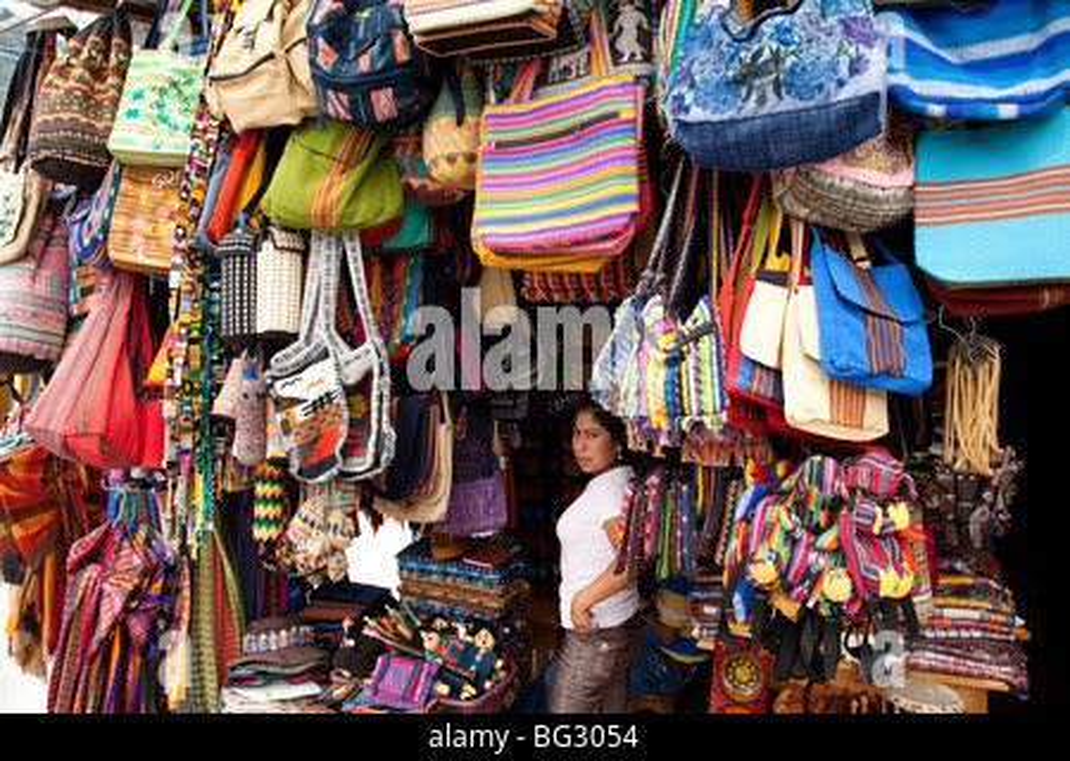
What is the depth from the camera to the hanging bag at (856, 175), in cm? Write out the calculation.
Opposite edges: (773, 203), (915, 130)
True span across the view ≈ 35.4 cm
Span in pixels = √((915 − 773)² + (203 − 130)²) = 160 px
Focal length ≈ 660 px
Distance = focal length × true span / span in pixels = 660 × 35.4 / 160 = 146.0 cm
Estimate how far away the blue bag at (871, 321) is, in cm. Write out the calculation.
Opposite edges: (870, 237), (888, 392)
True span across the view ≈ 35.0 cm
Span in pixels = √((888 − 870)² + (392 − 237)²) = 156 px
Distance = focal length × true span / span in pixels = 660 × 35.0 / 156 = 148.1 cm
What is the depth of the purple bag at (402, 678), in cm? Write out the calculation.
Opposite edges: (365, 687), (432, 687)
True span across the view ≈ 25.8 cm
Span in pixels = 432 − 365 = 67 px
Distance = focal length × true span / span in pixels = 660 × 25.8 / 67 = 254.1 cm
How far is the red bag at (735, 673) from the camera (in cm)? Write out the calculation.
Opposite edges: (721, 641), (721, 713)
True span across the view ≈ 26.0 cm
Span in pixels = 713 − 641 = 72 px
Distance = focal length × true span / span in pixels = 660 × 26.0 / 72 = 238.3 cm
